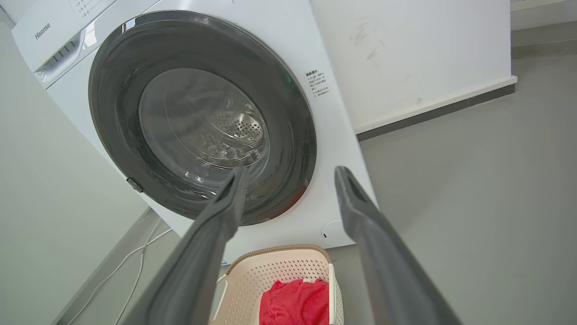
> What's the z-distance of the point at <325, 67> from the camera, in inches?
It's about 15 inches away.
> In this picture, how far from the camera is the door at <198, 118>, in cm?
It's roughly 52 centimetres from the lens.
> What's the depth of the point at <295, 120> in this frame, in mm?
I'd say 401 millimetres.
